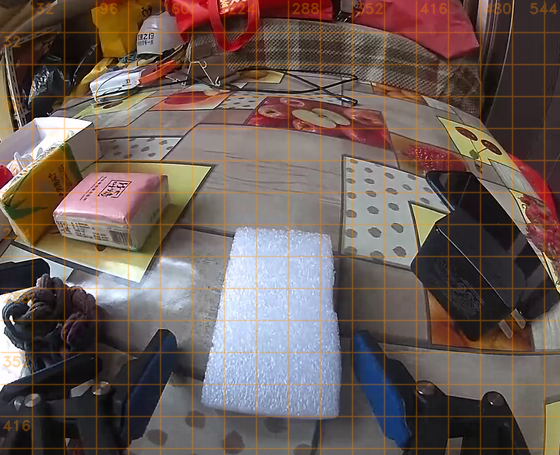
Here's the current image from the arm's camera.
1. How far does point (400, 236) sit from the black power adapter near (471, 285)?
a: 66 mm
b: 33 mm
a
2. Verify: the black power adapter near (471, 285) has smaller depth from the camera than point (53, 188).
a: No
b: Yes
b
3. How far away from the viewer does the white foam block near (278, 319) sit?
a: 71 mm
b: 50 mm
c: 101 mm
c
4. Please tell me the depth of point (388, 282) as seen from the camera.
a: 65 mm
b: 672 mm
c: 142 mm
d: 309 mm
c
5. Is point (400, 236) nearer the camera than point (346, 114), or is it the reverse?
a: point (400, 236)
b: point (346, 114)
a
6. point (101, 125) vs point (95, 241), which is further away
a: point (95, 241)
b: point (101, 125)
b
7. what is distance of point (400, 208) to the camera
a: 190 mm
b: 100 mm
a
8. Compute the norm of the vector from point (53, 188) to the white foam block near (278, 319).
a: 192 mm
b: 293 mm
a
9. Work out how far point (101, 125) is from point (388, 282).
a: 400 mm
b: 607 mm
a
